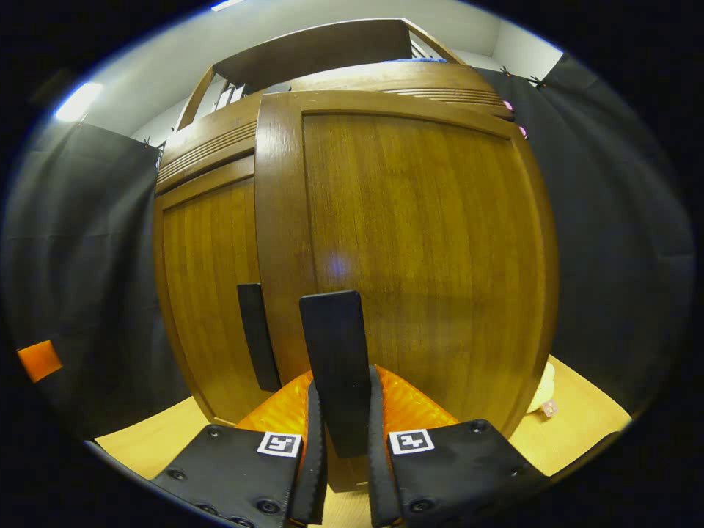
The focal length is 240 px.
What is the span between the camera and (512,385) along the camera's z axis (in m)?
0.20

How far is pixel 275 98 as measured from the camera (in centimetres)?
16.2

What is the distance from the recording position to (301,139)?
164 millimetres

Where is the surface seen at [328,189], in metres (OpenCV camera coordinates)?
(-0.018, -0.064, 0.171)

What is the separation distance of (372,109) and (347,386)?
24.4cm

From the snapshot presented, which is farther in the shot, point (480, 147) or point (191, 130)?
point (191, 130)

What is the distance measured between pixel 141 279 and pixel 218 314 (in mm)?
554

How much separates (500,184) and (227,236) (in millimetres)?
328

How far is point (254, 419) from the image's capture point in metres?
0.08

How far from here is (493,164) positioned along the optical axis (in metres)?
0.19

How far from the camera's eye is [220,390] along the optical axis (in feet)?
0.97

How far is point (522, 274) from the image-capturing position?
0.650ft

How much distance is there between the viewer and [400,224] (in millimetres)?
178

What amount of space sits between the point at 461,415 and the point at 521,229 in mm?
236

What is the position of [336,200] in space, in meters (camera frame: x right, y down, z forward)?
(-0.011, -0.054, 0.172)

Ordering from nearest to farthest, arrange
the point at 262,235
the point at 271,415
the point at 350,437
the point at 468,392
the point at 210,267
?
the point at 271,415, the point at 350,437, the point at 262,235, the point at 468,392, the point at 210,267

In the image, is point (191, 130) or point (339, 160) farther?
point (191, 130)

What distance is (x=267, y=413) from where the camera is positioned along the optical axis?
83 millimetres

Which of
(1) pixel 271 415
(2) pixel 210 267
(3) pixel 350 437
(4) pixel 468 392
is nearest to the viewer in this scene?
(1) pixel 271 415

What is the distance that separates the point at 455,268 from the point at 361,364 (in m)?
0.12

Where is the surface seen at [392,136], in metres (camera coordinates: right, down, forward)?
(0.037, -0.127, 0.176)

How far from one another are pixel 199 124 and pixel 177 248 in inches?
10.80

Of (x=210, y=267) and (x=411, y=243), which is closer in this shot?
(x=411, y=243)
